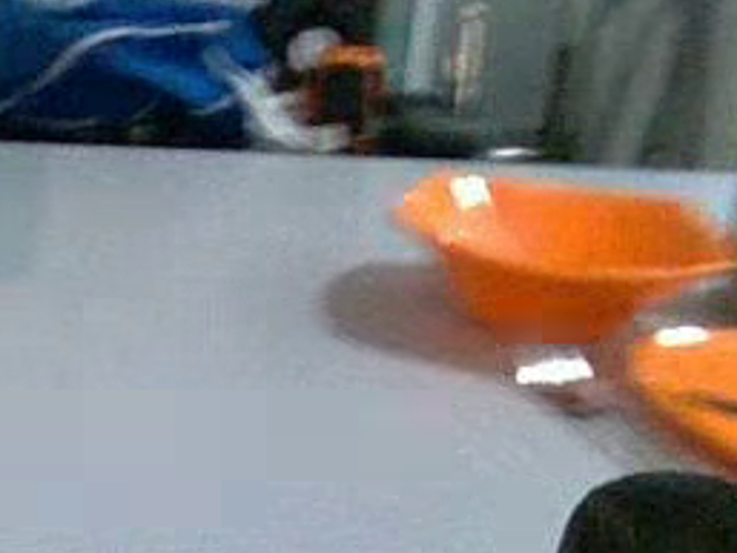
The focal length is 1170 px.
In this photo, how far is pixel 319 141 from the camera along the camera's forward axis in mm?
1058

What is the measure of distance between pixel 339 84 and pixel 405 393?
61.5cm

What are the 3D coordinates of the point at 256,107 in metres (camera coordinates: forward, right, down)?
(1.055, -0.102, -0.148)

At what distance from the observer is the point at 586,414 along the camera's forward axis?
0.53m

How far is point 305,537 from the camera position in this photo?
1.302 feet

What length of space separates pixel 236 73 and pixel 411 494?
2.249ft

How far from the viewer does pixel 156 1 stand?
106.5 centimetres

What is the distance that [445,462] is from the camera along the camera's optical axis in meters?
0.47

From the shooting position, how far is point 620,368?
576 millimetres

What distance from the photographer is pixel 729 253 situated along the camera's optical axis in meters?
0.62

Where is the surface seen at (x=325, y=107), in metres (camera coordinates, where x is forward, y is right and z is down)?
(1.099, -0.043, -0.152)

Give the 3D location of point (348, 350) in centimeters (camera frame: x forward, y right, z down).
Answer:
(57.4, -1.1, 3.7)

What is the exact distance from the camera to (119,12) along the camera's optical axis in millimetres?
1047

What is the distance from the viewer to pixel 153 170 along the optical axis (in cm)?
89.3
